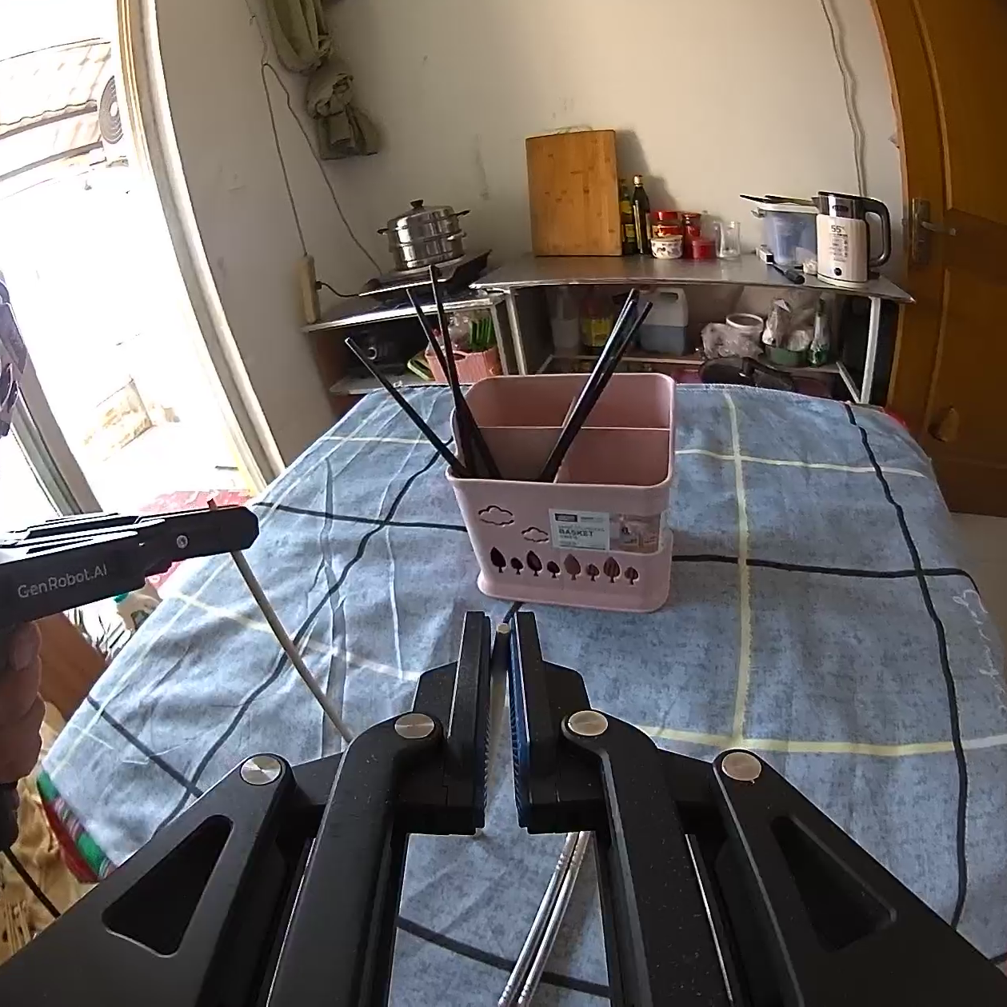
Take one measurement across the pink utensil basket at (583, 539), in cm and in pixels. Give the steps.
True span ≈ 14.0 cm
Edge pixels: (453, 488), (669, 493)
Apparent span = √((669 - 453)² + (493 - 488)²) = 216 px
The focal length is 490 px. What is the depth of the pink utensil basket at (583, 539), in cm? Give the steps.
Distance from the camera = focal length × true span / apparent span = 490 × 14.0 / 216 = 31.8 cm
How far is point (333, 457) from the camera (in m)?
0.622
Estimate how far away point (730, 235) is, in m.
1.238
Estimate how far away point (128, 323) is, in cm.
241.4
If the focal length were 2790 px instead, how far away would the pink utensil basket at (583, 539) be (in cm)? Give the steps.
Distance from the camera = focal length × true span / apparent span = 2790 × 14.0 / 216 = 180.8 cm
